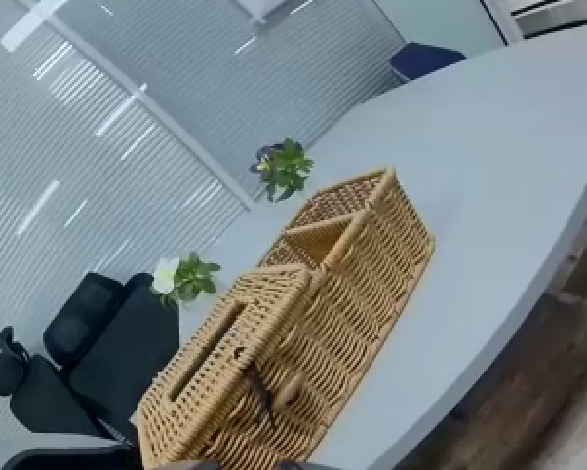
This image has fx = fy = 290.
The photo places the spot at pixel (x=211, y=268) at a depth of 49 centimetres.
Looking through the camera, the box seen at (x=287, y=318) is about 19 centimetres away.
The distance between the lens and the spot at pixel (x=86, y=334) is 81 centimetres.
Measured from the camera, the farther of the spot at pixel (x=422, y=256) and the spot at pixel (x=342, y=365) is the spot at pixel (x=422, y=256).
